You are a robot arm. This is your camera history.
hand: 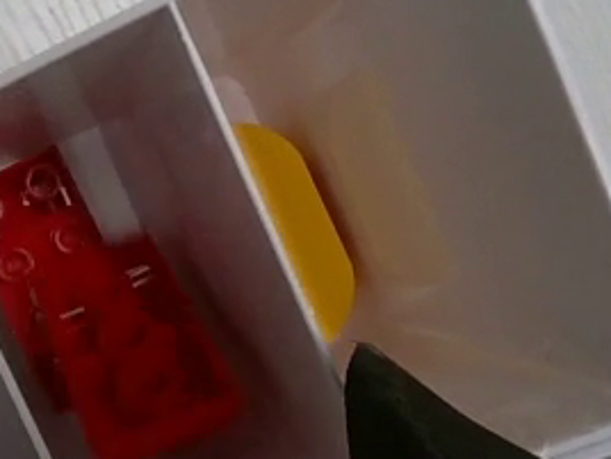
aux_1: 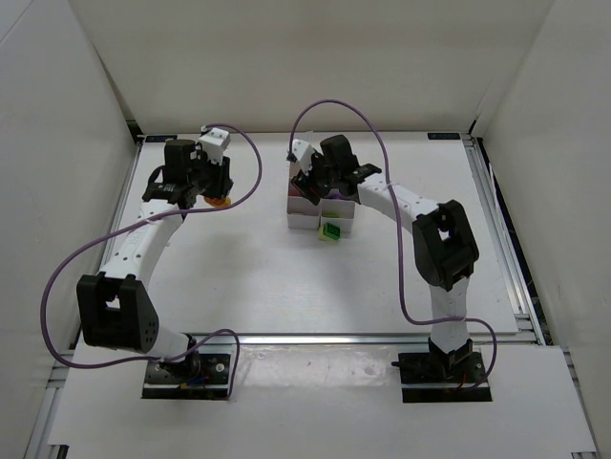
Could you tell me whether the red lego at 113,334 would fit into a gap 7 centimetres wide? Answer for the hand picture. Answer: yes
